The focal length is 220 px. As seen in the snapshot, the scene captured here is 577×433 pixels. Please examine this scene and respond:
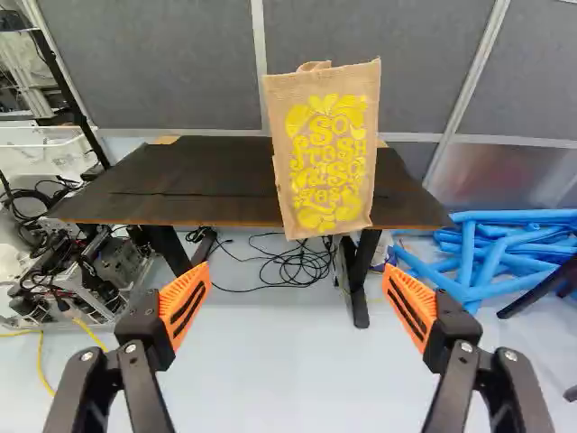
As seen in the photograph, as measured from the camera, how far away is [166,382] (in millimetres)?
822

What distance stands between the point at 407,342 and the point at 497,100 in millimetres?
1197

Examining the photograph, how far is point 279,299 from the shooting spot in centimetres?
111.4

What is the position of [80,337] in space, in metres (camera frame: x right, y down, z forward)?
(-0.957, 0.499, 0.920)

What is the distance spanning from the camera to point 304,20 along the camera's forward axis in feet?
2.555

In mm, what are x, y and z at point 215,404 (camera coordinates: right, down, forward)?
(-303, 660, 779)

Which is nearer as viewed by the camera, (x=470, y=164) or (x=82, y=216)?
(x=82, y=216)

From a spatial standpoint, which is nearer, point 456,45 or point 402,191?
point 402,191

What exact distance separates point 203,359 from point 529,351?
143.2 centimetres

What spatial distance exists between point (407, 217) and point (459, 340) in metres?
0.520

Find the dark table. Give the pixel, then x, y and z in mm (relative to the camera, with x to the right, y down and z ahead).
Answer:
[181, 185], at (-370, -126, 687)

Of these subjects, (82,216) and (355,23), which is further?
(355,23)

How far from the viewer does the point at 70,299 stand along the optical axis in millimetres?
747

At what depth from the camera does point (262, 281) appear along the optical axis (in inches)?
46.73

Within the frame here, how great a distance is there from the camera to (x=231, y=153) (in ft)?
2.897

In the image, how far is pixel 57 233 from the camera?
30.25 inches

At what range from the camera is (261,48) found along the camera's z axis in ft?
2.713

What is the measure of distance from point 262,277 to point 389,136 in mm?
992
